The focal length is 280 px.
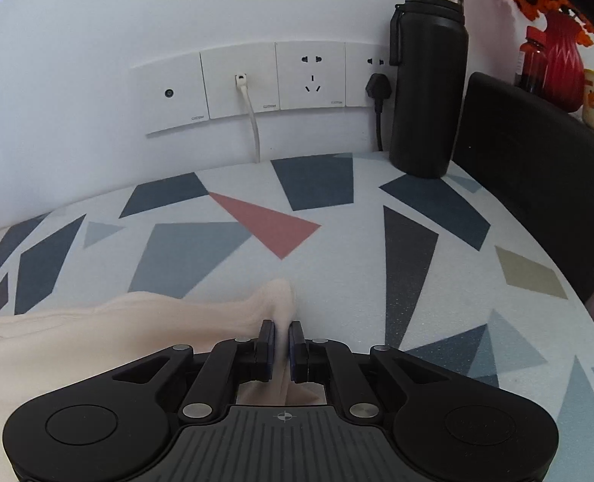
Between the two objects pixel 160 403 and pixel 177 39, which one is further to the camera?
pixel 177 39

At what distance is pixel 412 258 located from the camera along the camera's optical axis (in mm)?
218

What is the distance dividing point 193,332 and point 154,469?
0.358 ft

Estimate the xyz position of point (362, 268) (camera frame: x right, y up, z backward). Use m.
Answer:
(0.049, -0.020, -0.211)

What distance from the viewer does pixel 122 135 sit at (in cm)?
29.2

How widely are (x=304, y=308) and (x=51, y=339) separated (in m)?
0.172

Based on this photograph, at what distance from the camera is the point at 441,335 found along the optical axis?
0.163 metres

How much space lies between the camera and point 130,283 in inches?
8.06

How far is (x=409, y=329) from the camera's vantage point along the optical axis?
169mm

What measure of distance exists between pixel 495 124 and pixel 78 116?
20.81 inches

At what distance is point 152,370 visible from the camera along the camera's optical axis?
2.81 inches

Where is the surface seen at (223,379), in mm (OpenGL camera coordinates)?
(-19, -36, -67)

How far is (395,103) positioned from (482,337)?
0.892 feet

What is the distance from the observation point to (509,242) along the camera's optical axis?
0.764 feet

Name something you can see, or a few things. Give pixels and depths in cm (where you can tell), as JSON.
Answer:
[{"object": "red vase", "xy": [564, 60]}, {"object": "black box", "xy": [530, 155]}, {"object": "black bottle", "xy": [428, 83], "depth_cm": 25.1}]

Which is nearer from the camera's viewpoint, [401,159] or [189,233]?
[189,233]

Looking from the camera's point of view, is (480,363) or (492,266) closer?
(480,363)

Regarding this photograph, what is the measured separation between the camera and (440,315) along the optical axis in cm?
17.5
